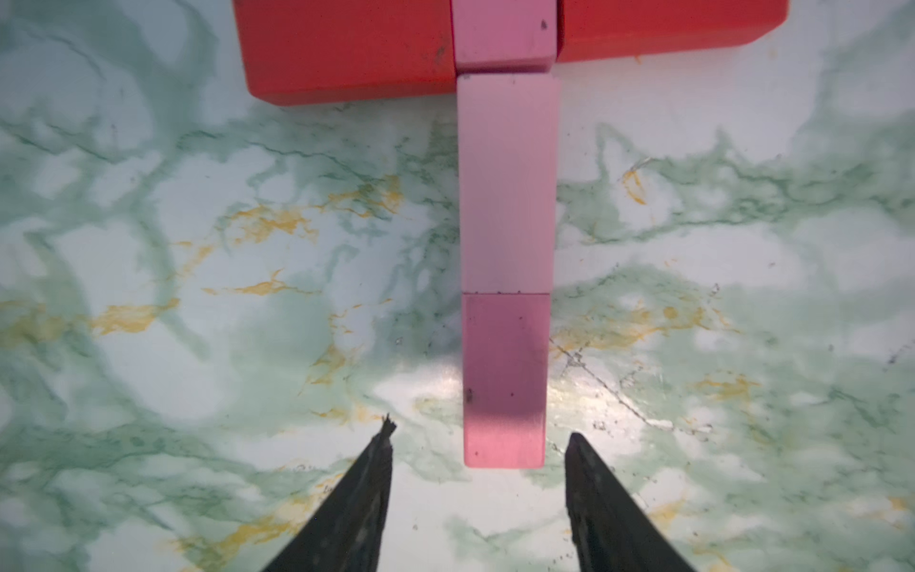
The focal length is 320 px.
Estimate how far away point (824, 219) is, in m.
0.112
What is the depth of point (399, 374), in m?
0.123
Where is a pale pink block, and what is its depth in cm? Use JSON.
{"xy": [504, 184], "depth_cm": 9.5}
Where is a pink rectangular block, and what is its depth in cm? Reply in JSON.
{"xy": [502, 34], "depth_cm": 8.8}
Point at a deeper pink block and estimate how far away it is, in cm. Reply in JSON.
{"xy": [504, 377], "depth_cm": 10.5}
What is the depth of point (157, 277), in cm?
11.8
